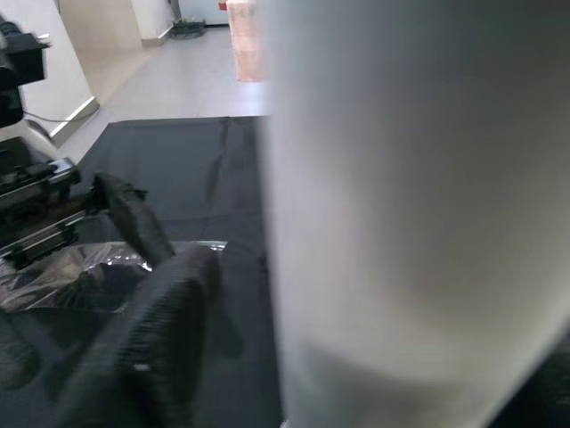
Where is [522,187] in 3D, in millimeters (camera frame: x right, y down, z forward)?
(33, -3, 50)

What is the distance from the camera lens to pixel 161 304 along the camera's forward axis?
71mm

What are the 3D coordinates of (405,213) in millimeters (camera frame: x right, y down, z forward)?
(19, 0, 56)

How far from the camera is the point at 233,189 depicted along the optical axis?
1.196 ft

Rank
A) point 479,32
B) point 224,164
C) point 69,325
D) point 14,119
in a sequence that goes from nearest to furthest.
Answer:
point 479,32 → point 14,119 → point 69,325 → point 224,164

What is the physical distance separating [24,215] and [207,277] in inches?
6.17

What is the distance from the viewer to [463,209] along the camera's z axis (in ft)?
0.173

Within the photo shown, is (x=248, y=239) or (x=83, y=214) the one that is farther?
(x=248, y=239)

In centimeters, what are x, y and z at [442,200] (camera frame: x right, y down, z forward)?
(2.3, -0.2, 5.3)

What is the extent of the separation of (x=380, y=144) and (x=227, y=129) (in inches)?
16.67

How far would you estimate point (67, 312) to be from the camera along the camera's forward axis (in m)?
0.244

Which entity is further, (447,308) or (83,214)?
(83,214)

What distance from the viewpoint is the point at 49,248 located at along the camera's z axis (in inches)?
7.86

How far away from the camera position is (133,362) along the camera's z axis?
6.3 cm

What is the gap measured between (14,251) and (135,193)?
0.067 meters

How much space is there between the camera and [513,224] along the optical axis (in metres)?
0.054

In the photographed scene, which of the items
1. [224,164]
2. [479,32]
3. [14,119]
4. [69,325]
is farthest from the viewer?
[224,164]

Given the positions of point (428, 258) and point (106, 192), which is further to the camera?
point (106, 192)

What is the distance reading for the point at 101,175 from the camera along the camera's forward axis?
209 millimetres

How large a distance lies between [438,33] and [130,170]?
0.394m

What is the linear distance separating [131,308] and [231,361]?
0.164 meters

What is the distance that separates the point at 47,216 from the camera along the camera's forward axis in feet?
0.631
